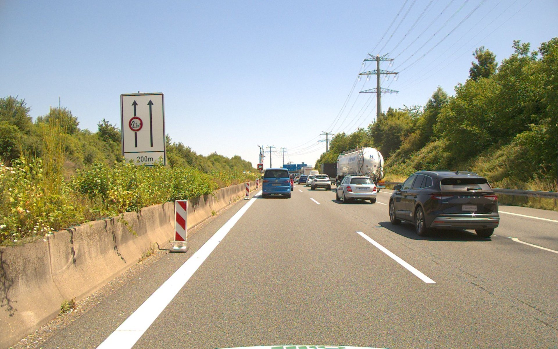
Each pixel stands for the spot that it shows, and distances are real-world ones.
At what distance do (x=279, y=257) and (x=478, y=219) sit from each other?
16.6 feet

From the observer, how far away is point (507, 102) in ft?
135

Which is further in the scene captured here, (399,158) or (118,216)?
(399,158)

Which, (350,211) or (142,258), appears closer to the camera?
(142,258)

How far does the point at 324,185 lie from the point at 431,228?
34.4m

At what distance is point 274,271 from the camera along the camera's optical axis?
745cm

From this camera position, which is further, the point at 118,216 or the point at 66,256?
the point at 118,216

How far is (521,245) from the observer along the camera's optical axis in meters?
10.2

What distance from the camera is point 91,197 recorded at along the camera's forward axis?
796cm

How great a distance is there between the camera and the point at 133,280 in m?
6.83

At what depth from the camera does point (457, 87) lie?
150 feet

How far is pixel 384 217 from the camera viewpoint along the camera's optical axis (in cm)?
1691

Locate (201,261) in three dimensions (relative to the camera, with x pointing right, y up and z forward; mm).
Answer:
(-1467, -1525, 8420)

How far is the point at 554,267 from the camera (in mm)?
7987

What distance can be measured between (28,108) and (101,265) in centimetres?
5747

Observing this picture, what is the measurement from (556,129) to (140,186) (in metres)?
23.7

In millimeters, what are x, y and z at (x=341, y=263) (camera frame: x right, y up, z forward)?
(1016, -1531, 8236)

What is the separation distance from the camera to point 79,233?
6010 mm

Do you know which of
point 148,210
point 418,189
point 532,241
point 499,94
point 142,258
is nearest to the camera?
point 142,258

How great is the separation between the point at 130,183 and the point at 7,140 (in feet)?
154

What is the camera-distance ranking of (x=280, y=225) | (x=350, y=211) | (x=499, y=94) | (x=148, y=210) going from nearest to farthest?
1. (x=148, y=210)
2. (x=280, y=225)
3. (x=350, y=211)
4. (x=499, y=94)

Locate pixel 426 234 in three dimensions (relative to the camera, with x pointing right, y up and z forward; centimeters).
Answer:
(355, -148, 1164)

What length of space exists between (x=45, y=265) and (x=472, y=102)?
1665 inches
